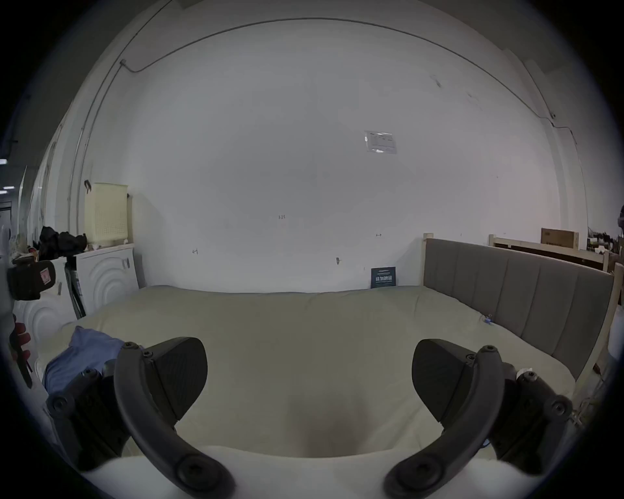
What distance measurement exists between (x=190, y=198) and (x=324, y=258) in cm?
101.0

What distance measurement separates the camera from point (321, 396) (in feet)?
1.15

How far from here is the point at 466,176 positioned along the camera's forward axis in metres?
1.09

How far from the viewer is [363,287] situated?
46.30 inches

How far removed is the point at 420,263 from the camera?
1164mm

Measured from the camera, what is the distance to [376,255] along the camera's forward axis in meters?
1.16

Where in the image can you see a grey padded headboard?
[506,297]

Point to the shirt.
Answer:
[84, 354]

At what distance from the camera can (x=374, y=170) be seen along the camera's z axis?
1092 millimetres

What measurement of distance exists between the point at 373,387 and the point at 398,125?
1505 millimetres

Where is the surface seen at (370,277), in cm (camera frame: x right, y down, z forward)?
(38.9, 18.5, 117.1)

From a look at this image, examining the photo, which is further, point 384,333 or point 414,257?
point 414,257

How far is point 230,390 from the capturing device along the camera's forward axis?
0.34 m

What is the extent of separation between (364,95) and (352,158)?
57.2 cm

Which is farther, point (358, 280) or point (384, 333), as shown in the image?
point (358, 280)

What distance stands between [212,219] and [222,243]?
0.18 meters

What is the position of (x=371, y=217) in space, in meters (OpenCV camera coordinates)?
(0.382, -0.208, 1.127)

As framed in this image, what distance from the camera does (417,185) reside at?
1.10 metres

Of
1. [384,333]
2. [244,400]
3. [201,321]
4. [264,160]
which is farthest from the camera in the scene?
[264,160]
